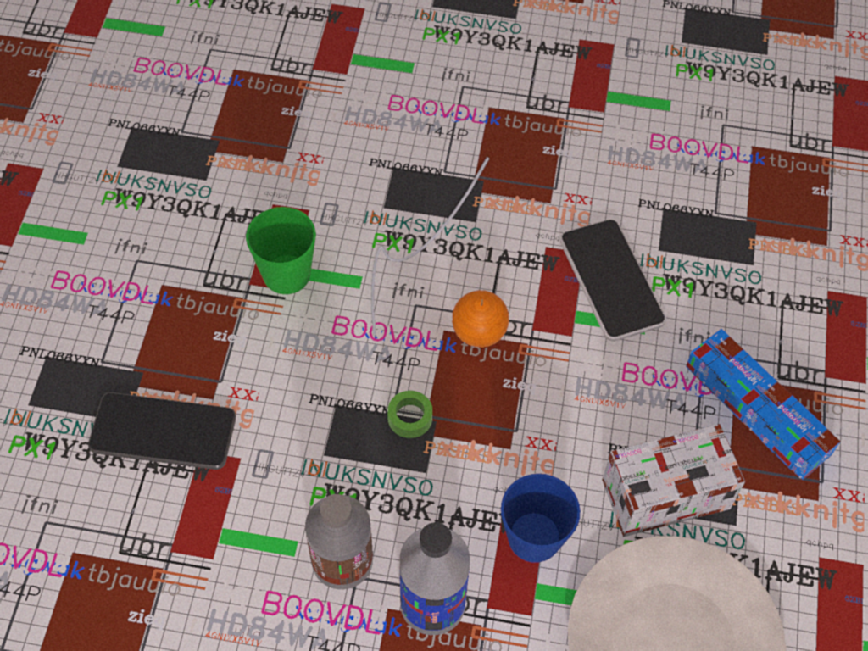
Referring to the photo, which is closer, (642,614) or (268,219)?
(642,614)

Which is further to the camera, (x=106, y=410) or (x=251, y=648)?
(x=106, y=410)

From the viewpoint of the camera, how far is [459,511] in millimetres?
1430

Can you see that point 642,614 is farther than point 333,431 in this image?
No

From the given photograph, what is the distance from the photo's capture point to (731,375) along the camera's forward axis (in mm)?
1476

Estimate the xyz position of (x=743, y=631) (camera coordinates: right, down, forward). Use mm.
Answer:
(319, 315, 1360)

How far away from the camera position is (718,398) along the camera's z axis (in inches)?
59.18

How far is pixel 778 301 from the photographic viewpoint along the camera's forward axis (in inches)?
61.85

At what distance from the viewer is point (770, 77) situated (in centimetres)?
174.6

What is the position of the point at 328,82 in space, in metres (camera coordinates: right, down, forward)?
(-0.138, -0.318, 1.730)

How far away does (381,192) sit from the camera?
1642 mm

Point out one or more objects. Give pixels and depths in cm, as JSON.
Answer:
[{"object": "cup", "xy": [282, 245], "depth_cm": 157.4}]

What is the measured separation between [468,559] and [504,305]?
35.1 centimetres

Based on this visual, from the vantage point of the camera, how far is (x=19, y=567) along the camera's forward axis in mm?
1391

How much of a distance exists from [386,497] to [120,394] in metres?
0.32

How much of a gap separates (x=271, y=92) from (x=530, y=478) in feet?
2.15

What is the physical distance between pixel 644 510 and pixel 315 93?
71.3 cm

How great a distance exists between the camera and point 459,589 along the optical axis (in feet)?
4.16
